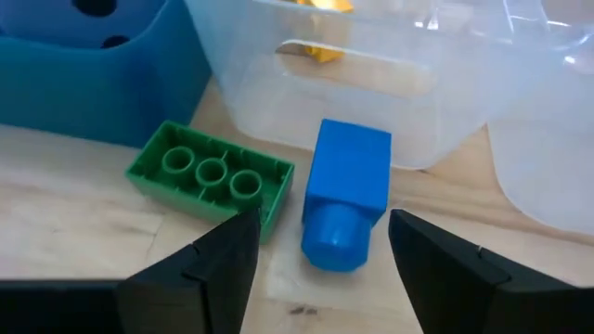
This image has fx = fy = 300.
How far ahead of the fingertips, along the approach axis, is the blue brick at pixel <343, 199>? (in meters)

0.006 m

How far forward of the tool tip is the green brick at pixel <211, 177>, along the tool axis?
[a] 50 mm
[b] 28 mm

[b] 28 mm

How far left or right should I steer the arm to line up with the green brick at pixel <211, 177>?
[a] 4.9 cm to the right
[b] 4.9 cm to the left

[b] 4.9 cm to the left

